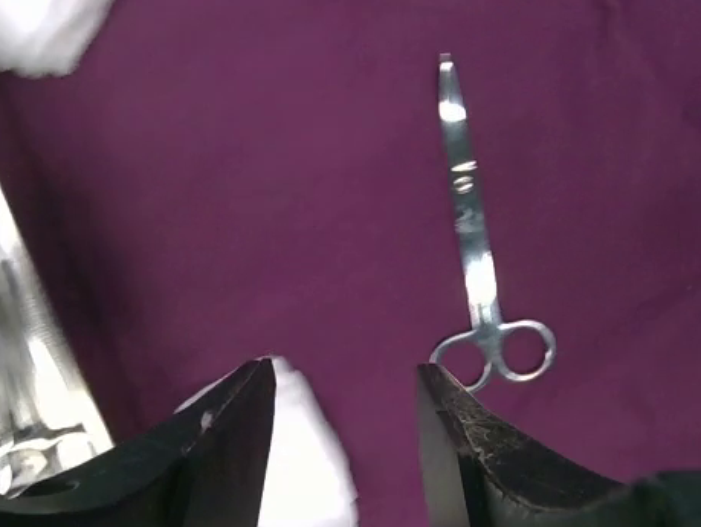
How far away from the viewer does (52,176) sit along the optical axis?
0.745 ft

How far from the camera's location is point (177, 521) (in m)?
0.079

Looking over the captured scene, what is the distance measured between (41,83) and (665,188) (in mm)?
239

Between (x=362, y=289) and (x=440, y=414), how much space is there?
0.137m

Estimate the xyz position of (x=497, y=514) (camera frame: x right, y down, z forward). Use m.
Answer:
(0.017, 0.028, 0.065)

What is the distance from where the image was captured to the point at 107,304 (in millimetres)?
239

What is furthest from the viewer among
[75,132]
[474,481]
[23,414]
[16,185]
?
[23,414]

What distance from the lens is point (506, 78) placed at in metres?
0.226

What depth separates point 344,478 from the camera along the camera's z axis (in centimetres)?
24.8

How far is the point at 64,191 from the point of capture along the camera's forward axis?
0.229 meters

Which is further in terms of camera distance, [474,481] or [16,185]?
[16,185]

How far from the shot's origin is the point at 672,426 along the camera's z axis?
0.261 meters

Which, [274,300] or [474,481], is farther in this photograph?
[274,300]

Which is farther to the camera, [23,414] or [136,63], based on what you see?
[23,414]

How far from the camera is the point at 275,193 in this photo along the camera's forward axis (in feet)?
0.761

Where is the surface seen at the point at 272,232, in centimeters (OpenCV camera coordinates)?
(-3.0, -1.2, 23.5)

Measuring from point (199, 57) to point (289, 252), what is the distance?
78 millimetres

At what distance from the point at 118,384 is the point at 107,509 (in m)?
0.197

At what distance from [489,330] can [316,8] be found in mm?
140

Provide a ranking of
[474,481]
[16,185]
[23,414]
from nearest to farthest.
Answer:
[474,481] < [16,185] < [23,414]

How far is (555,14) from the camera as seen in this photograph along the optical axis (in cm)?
22.1

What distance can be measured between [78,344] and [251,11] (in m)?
0.135

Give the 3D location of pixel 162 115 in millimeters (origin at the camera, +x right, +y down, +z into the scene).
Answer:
(-69, -54, 224)
